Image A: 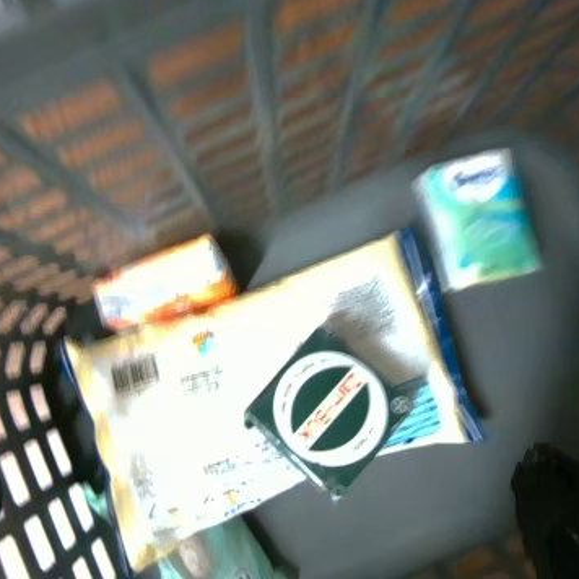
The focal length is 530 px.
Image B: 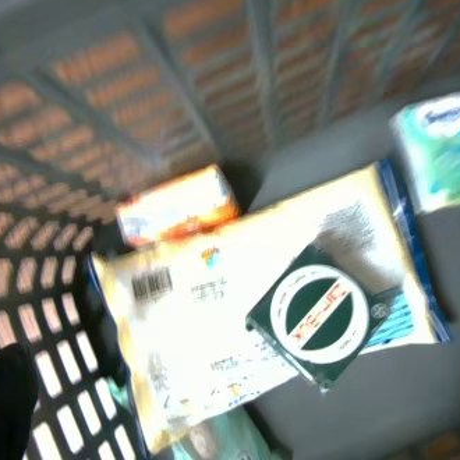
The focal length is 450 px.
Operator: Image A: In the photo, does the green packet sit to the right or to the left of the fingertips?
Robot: right
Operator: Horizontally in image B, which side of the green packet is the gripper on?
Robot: left
